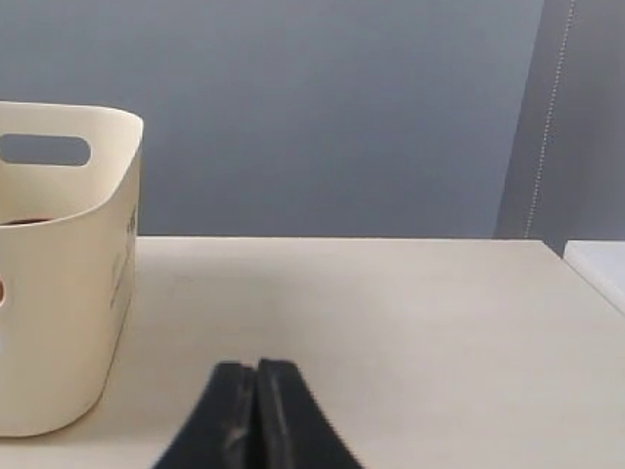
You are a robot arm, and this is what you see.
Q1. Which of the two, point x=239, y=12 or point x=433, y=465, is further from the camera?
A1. point x=239, y=12

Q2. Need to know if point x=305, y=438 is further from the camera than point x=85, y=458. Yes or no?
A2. no

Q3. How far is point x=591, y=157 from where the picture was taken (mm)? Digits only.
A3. 1016

